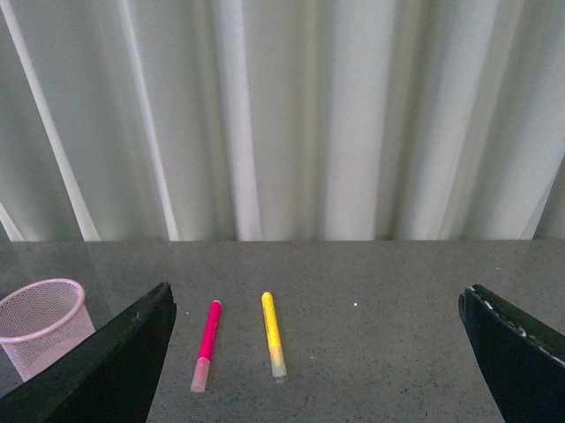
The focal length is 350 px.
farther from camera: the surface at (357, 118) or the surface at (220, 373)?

surface at (357, 118)

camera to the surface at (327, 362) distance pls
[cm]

41.3

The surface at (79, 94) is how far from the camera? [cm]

53.6

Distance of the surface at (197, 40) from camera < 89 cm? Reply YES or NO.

YES.

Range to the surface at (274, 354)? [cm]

41.6

